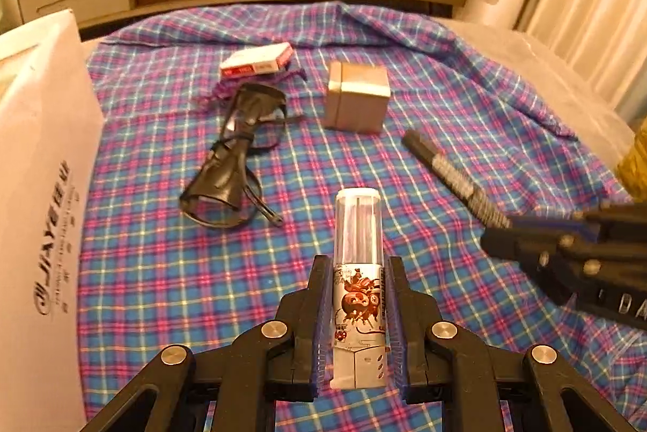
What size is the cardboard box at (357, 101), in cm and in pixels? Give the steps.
Physical size ≈ 5.7 cm
Endpoints: (354, 131), (361, 65)
Size in the image = √((361 − 354)² + (131 − 65)²) = 66 px
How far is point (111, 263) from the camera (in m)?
0.170
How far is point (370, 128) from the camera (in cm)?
28.4
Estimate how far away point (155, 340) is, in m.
0.148
